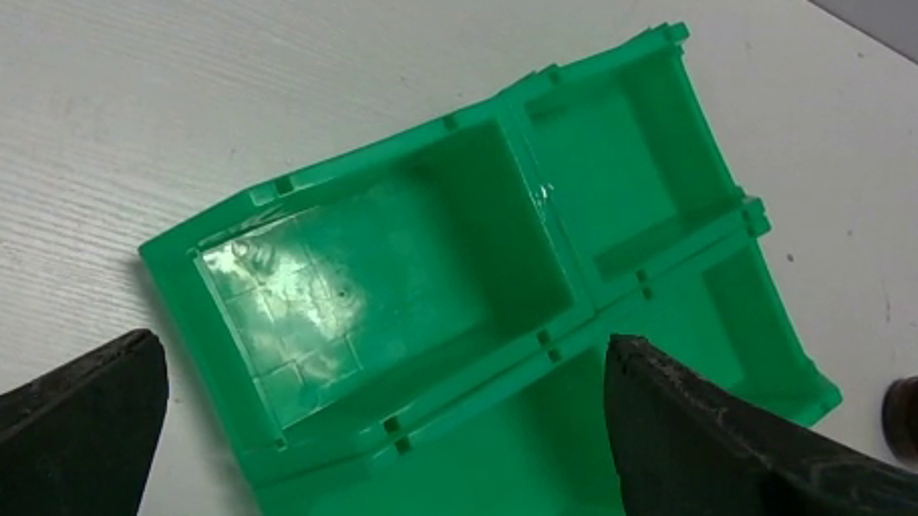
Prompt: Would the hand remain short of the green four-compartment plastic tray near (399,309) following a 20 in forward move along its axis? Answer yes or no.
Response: no

